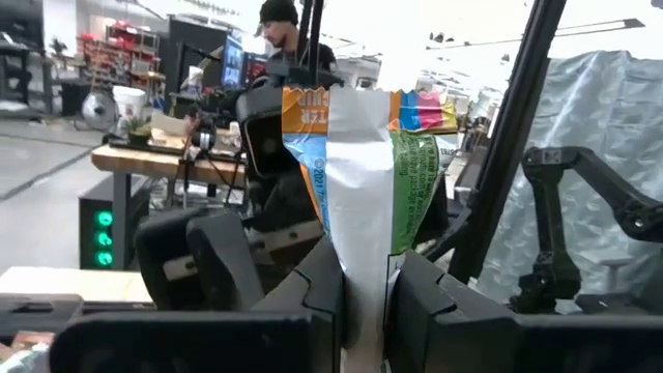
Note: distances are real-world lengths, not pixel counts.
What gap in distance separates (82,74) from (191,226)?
597.3 cm

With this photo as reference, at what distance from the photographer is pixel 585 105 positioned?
6.854ft

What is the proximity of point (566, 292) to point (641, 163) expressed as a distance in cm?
171.4

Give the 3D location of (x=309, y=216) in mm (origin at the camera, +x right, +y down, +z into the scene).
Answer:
(-16, 17, 217)

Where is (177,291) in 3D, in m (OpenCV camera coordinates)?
(-0.090, 0.059, 0.192)

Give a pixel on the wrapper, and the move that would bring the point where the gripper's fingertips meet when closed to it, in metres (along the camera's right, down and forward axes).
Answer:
(365, 258), offset (-0.003, -0.003, -0.032)

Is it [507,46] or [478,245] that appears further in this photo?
[507,46]

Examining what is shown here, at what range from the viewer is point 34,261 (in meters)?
1.943

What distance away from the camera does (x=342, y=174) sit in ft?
0.252

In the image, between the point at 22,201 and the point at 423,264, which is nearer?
the point at 423,264

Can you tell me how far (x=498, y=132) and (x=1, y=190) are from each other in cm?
360.1

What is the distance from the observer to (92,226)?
175.8 cm

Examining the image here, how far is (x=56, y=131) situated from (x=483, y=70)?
19.459 feet

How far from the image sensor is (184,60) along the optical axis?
9.696 feet

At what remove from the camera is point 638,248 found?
1.719m

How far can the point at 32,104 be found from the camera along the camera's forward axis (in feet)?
15.424

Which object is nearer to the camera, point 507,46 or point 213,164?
point 213,164

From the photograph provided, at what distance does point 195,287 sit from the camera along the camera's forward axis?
195mm
